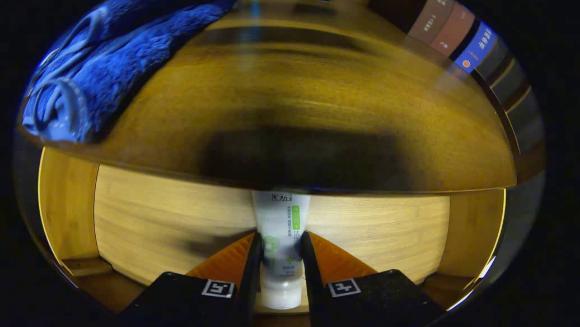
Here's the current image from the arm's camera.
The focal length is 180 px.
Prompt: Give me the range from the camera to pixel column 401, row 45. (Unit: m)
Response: 0.101 m

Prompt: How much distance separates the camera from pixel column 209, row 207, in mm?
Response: 153 mm

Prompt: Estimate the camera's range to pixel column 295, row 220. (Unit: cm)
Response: 13.4 cm

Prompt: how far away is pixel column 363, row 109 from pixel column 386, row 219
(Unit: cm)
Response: 15.7 cm

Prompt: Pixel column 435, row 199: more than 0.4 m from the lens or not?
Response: no

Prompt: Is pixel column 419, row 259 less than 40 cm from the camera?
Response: yes

